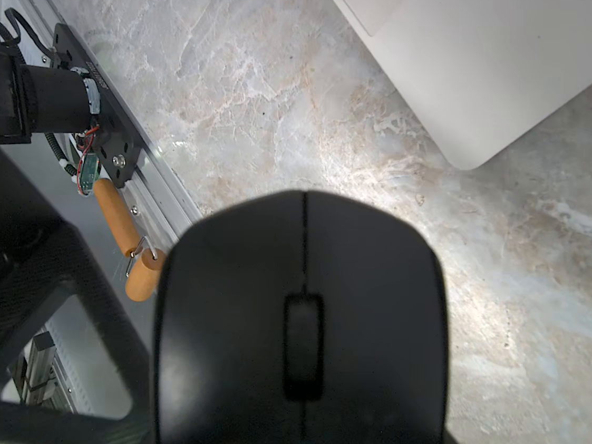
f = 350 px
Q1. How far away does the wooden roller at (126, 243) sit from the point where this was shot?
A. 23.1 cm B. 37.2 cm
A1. B.

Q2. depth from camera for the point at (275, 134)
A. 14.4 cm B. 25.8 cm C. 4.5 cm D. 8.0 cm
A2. B.

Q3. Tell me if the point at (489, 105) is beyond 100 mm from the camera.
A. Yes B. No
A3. A.

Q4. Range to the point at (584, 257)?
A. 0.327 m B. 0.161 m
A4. B.

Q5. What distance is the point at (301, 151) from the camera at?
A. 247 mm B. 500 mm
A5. A.

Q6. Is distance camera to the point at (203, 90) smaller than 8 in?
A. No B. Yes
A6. A.

